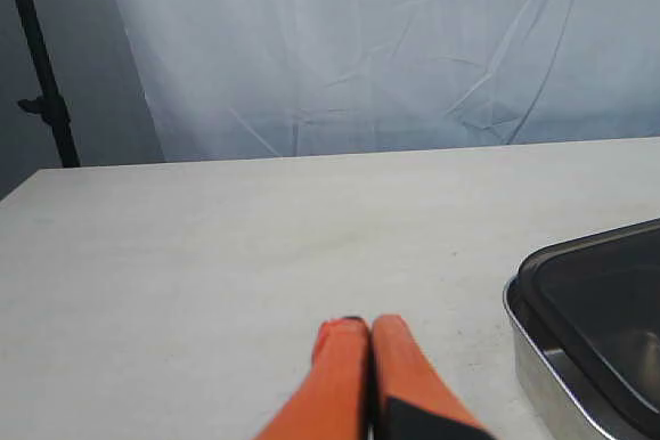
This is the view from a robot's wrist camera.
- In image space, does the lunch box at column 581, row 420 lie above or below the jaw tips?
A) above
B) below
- B
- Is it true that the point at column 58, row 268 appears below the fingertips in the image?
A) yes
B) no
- B
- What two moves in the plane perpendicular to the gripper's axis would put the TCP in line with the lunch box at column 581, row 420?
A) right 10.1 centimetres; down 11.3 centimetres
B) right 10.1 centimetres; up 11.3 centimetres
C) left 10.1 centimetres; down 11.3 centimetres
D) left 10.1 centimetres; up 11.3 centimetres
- A
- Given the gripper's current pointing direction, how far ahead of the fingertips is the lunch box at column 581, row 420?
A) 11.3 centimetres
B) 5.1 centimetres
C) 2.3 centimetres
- A
